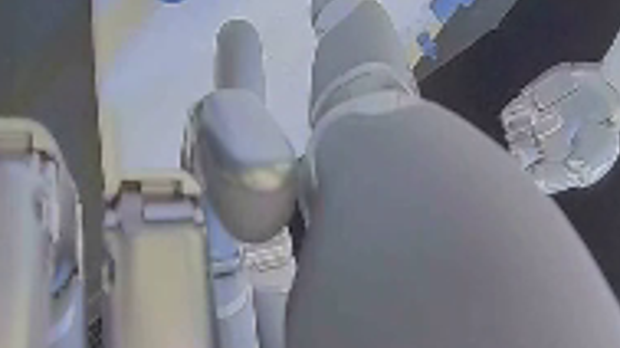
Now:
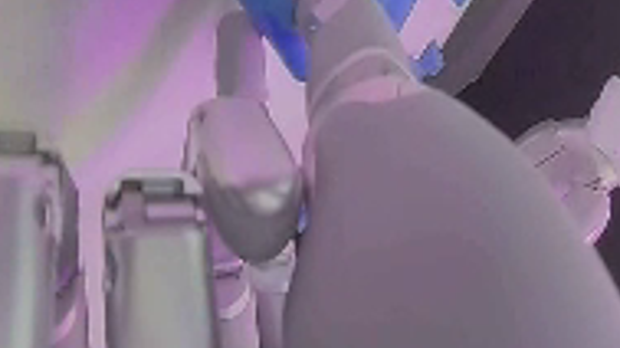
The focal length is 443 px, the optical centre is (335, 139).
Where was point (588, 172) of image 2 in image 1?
[601, 110]
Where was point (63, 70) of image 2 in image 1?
out of view
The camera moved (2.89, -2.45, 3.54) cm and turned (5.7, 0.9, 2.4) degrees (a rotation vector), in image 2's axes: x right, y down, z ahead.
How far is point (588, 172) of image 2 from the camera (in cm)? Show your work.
In image 1: (601, 110)
Lens distortion: too large to triangulate
Depth by eye ~ 35.6 cm
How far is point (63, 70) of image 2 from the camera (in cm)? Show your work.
In image 1: out of view, so can't triangulate
Depth by eye ~ 10.8 cm
